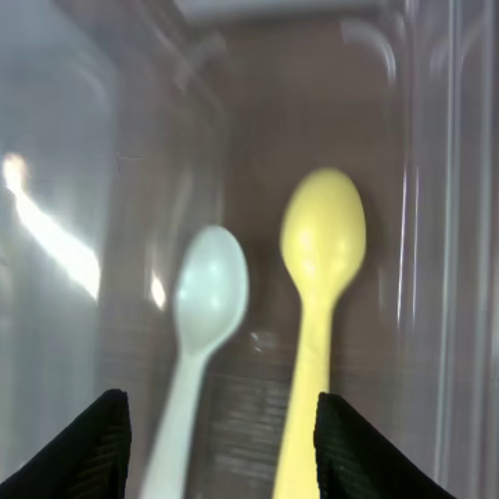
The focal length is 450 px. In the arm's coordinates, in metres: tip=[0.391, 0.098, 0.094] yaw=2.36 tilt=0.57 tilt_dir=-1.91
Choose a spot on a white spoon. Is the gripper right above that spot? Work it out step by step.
White spoon: at (212, 284)
Where the gripper would land: (287, 346)
Gap right in the picture ≈ -0.032 m
Gap up in the picture ≈ 0.027 m
Picture right, in the arm's axes = (cos(yaw), sin(yaw)) = (cos(2.36), sin(2.36)) = (-0.710, 0.704)
Picture up, in the arm's axes = (-sin(yaw), cos(yaw)) = (-0.704, -0.710)
Move = gap right × picture right + gap up × picture up = -0.032 × (-0.710, 0.704) + 0.027 × (-0.704, -0.710) = (0.004, -0.042) m
New position = tip + move = (0.391, 0.098) + (0.004, -0.042) = (0.395, 0.056) m
Length of the move = √(0.004² + (-0.042)²) = 0.042 m
Lined up (within 0.02 m)? 0.042 ≥ 0.02, so no
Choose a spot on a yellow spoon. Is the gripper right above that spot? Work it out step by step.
Yellow spoon: at (323, 229)
Where the gripper would land: (287, 346)
Gap right in the picture ≈ 0.017 m
Gap up in the picture ≈ 0.049 m
Picture right, in the arm's axes = (cos(yaw), sin(yaw)) = (cos(2.36), sin(2.36)) = (-0.710, 0.704)
Picture up, in the arm's axes = (-sin(yaw), cos(yaw)) = (-0.704, -0.710)
Move = gap right × picture right + gap up × picture up = 0.017 × (-0.710, 0.704) + 0.049 × (-0.704, -0.710) = (-0.047, -0.023) m
New position = tip + move = (0.391, 0.098) + (-0.047, -0.023) = (0.344, 0.075) m
Length of the move = √((-0.047)² + (-0.023)²) = 0.052 m
Lined up (within 0.02 m)? 0.052 ≥ 0.02, so no
